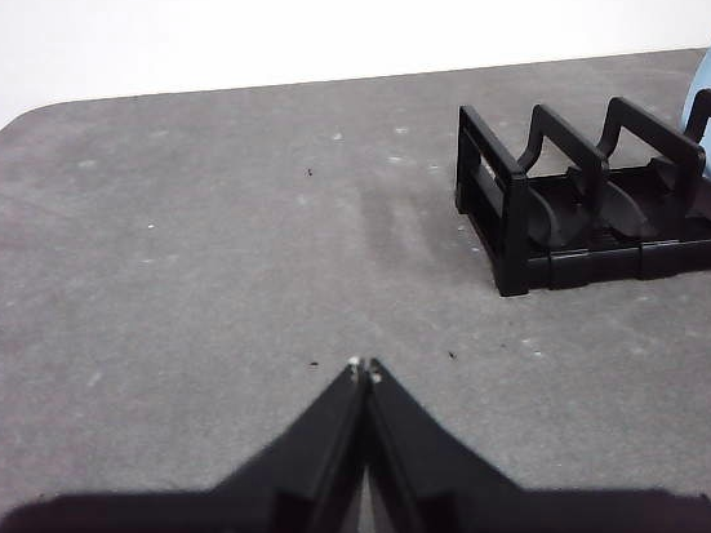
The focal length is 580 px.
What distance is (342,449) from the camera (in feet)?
0.309

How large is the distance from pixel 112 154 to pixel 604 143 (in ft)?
1.449

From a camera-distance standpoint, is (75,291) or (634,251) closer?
(634,251)

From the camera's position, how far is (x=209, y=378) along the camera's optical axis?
30.3 centimetres

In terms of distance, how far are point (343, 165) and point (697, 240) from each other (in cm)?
28.5

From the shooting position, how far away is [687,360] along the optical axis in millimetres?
292

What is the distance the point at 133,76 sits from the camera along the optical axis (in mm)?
733

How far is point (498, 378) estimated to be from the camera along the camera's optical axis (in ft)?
0.954

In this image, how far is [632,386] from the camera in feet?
0.921

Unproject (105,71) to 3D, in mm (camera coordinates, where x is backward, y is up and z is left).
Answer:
(-727, 240, 308)

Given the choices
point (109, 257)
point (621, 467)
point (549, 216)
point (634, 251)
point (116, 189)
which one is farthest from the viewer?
point (116, 189)

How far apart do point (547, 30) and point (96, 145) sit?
554mm

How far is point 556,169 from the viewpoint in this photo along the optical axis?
19.14 inches

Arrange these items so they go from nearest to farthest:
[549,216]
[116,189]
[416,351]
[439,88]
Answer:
[416,351], [549,216], [116,189], [439,88]

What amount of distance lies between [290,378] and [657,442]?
0.171 metres

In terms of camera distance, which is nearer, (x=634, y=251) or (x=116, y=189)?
(x=634, y=251)

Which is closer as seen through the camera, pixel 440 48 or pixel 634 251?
pixel 634 251

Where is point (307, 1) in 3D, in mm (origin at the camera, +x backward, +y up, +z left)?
(-705, 318, 57)

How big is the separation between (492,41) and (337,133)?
11.47 inches

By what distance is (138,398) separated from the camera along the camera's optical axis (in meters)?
0.294

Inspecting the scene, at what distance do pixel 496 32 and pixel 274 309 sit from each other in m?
0.552

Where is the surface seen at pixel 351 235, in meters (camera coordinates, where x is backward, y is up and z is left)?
(-0.416, 0.022, 0.003)

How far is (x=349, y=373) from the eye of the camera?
0.400 ft
